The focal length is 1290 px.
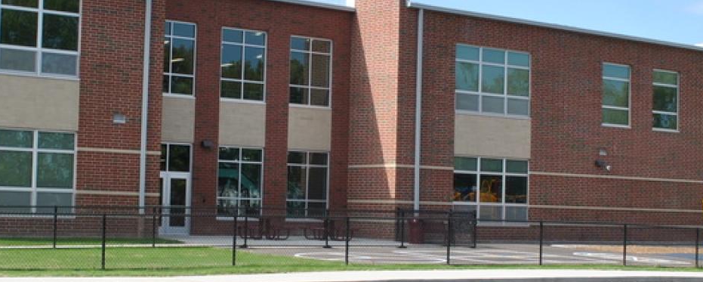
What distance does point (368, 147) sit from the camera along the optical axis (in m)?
40.6

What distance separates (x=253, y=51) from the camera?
3948 centimetres

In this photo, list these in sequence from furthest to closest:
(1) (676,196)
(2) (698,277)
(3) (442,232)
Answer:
1. (1) (676,196)
2. (3) (442,232)
3. (2) (698,277)

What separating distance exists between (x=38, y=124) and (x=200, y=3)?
23.1 feet

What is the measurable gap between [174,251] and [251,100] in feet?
37.7

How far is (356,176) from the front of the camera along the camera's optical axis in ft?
135

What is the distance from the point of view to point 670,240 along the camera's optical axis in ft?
153

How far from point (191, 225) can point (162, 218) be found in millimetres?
875

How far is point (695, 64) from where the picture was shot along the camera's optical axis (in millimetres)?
47510

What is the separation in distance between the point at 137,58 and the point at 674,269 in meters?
15.2

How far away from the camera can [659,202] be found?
152 feet

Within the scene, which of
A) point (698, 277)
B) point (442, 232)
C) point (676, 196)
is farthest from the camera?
point (676, 196)

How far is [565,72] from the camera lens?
43.8m

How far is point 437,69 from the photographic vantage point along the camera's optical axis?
40.8 meters

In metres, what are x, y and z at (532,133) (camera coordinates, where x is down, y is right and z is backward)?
(-0.25, 6.06, -43.03)

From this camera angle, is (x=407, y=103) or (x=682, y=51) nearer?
(x=407, y=103)

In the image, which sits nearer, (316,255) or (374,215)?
(316,255)

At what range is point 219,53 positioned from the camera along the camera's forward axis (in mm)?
38635

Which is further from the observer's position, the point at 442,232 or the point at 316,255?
the point at 442,232

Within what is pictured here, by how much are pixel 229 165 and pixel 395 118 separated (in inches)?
208

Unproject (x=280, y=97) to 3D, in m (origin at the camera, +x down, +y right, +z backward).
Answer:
(-1.36, -2.20, -39.91)

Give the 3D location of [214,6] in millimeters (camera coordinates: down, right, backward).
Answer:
(-4034, -4103, -38549)

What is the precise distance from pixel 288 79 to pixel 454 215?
6.74 metres
